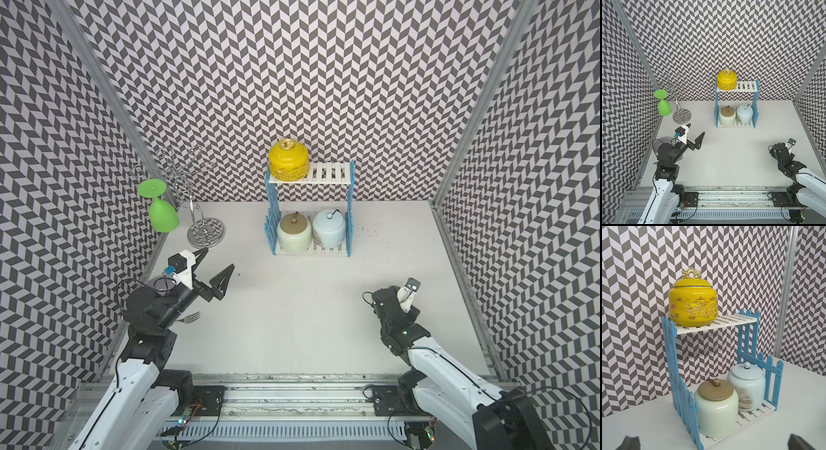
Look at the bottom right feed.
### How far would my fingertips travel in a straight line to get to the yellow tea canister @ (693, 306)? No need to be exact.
Approx. 315 millimeters

